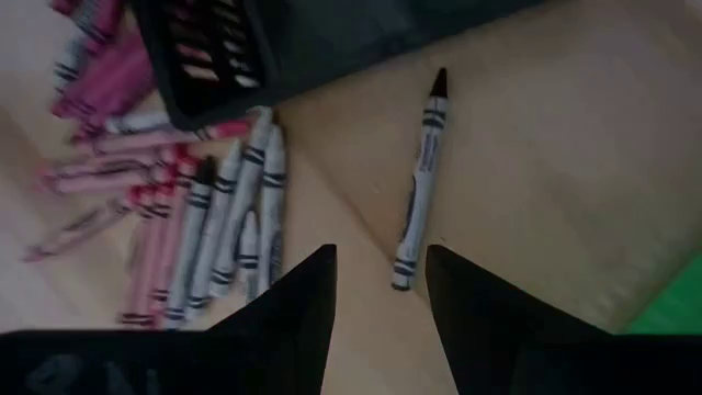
i need the depth for the black tray at column 328, row 32
Report lengths in cm. Answer: 14.8
which is nearer, the spot at pixel column 105, row 240 or the spot at pixel column 267, row 25 Answer: spot at pixel column 267, row 25
Of the spot at pixel column 436, row 278 and the spot at pixel column 512, row 189, which is a longer way from the camera? Answer: spot at pixel column 512, row 189
Camera distance of the spot at pixel column 204, row 35, in cm? Answer: 12.6
is the spot at pixel column 450, row 157 further away than 6.1 cm from cam Answer: yes
